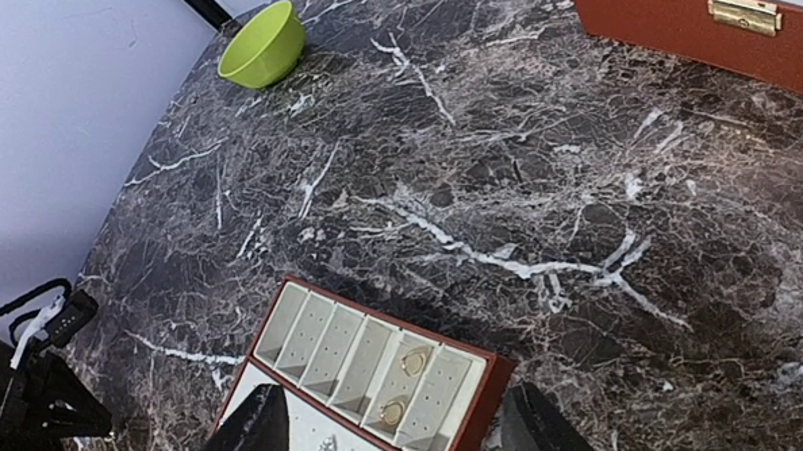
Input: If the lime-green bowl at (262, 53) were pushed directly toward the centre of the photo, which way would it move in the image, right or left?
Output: right
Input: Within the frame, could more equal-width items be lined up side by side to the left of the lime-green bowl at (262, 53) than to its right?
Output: no
